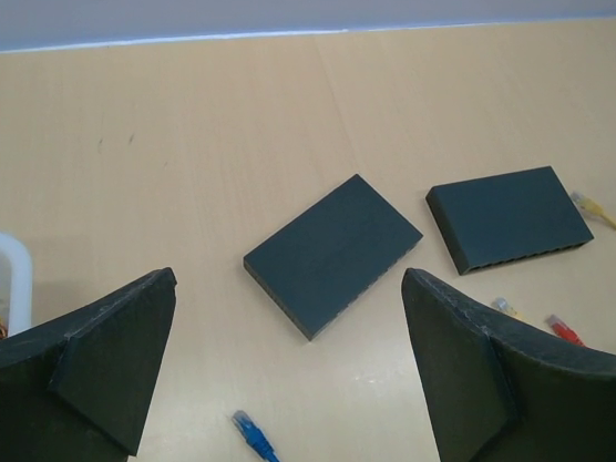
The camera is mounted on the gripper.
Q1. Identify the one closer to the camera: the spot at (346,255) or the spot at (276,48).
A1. spot at (346,255)

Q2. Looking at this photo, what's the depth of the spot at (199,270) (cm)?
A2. 42.7

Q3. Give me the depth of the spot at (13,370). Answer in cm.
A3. 6.9

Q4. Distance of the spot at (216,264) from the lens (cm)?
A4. 43.2

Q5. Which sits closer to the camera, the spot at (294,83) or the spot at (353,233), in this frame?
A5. spot at (353,233)

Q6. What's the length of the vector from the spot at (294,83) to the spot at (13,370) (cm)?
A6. 53.6

